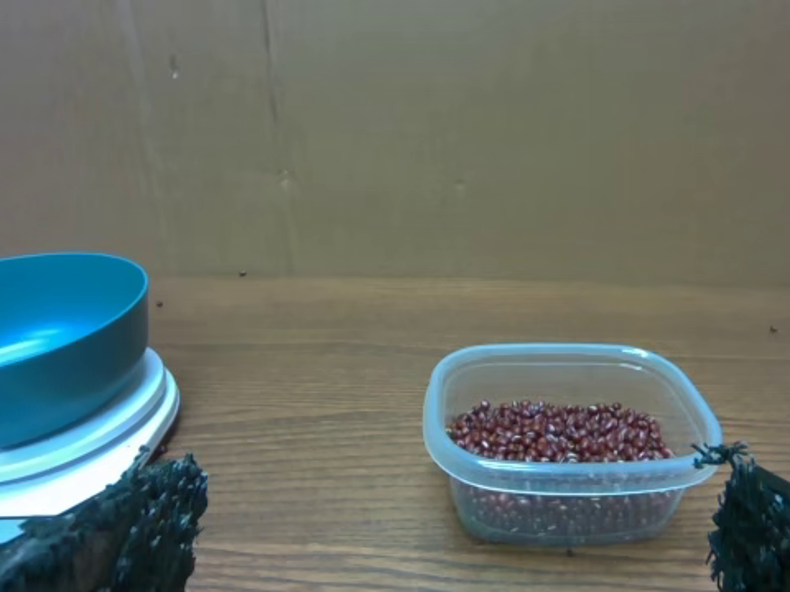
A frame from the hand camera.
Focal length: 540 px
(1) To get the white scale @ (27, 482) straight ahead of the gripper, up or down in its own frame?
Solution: down
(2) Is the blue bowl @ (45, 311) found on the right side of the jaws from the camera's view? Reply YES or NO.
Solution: NO
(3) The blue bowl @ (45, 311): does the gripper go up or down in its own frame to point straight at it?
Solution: down
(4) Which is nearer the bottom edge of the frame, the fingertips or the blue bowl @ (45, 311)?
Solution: the fingertips
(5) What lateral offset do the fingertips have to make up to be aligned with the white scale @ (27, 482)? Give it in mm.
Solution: left 249 millimetres
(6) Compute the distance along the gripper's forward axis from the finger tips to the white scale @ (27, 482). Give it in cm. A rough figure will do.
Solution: 15 centimetres
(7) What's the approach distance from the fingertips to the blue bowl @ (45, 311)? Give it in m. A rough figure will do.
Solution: 0.28 metres
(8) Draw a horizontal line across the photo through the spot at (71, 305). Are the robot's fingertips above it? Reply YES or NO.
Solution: NO
